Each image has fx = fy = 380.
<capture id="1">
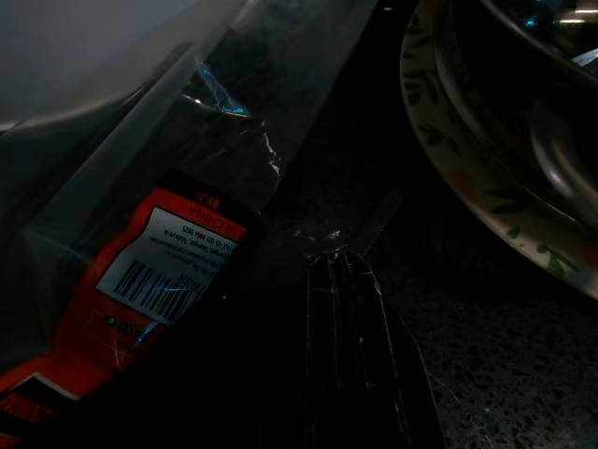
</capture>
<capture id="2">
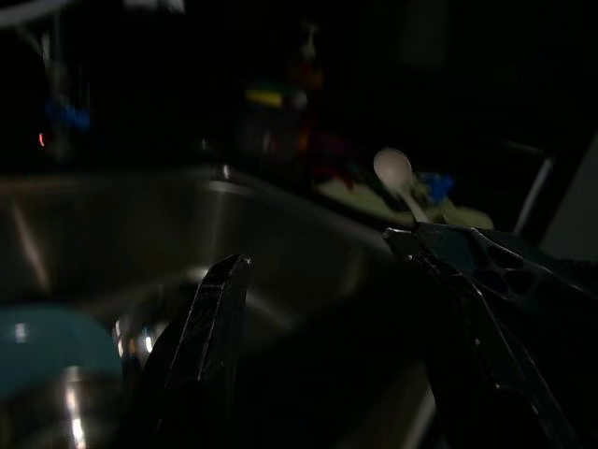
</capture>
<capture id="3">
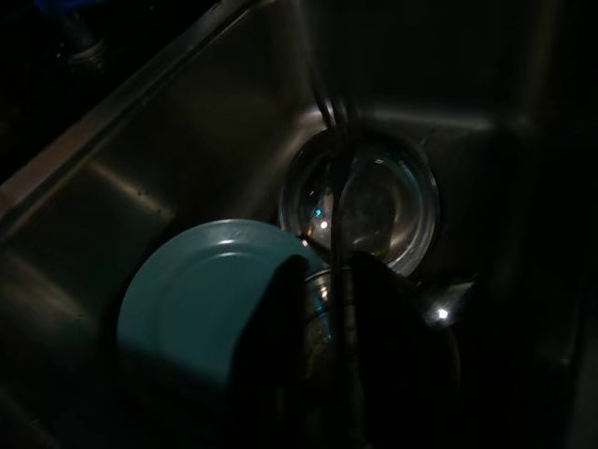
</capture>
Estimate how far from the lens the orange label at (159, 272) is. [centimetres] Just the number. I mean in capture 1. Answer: 10.2
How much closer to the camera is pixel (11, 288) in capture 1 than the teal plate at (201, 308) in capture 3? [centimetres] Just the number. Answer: 28.2
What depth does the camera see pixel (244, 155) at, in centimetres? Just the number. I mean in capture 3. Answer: 46.0
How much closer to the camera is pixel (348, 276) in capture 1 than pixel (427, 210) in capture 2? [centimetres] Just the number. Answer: 51.3
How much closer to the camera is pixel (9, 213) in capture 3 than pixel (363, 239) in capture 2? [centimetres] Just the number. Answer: 25.9
